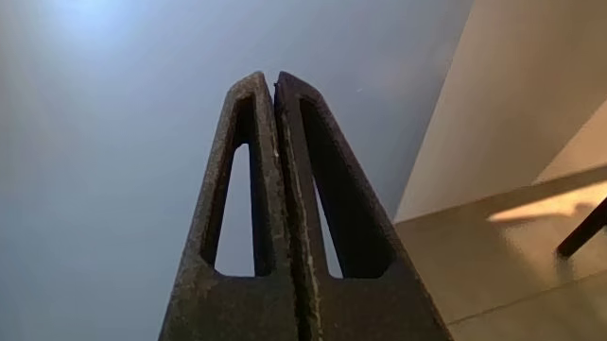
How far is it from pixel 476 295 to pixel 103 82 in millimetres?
849

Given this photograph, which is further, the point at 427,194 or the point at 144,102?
the point at 427,194

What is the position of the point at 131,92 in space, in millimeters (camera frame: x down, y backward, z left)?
(-73, -550, 160)

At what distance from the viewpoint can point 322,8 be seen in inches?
22.94

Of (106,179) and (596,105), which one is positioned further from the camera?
(596,105)

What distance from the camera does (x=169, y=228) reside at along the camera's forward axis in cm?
71.8

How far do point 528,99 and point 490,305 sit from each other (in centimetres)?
37.4

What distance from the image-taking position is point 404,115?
2.494 ft

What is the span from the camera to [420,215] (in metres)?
1.265

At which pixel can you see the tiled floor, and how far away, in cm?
(560, 337), 112.9 cm

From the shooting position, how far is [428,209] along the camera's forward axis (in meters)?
1.144

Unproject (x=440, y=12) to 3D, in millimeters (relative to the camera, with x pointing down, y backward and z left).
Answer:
(-169, -660, -143)

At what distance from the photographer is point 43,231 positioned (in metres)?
0.630

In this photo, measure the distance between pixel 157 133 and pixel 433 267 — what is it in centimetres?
73.1

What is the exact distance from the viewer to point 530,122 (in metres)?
1.072

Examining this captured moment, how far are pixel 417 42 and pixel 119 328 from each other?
53.5cm

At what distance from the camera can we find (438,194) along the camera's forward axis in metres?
1.118
